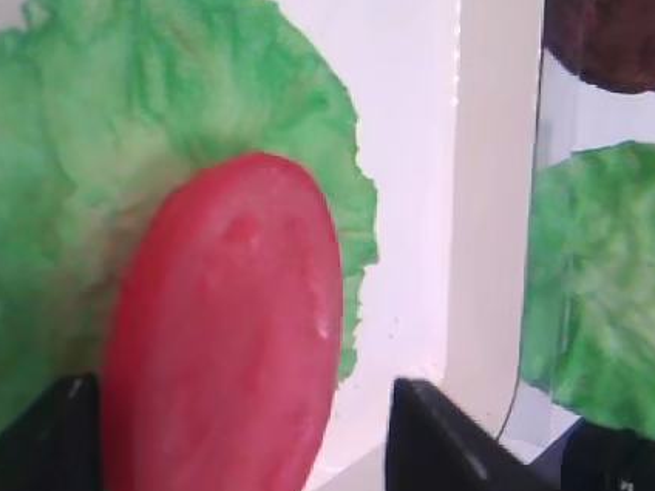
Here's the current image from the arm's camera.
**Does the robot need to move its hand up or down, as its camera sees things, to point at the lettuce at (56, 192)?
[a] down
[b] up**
b

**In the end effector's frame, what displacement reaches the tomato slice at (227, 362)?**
Left 0.3 centimeters, up 0.3 centimeters, forward 0.9 centimeters.

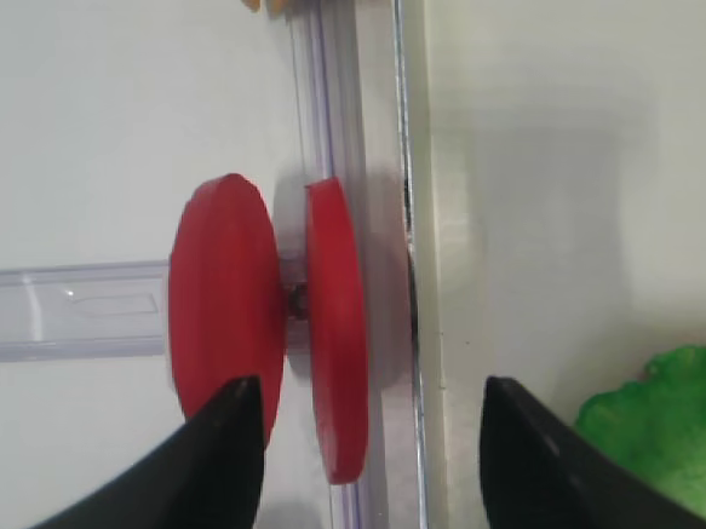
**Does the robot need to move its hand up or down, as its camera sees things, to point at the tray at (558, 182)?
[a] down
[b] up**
b

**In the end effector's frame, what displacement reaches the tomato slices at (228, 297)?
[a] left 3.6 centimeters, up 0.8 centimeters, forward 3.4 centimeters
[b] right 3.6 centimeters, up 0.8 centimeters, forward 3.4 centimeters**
a

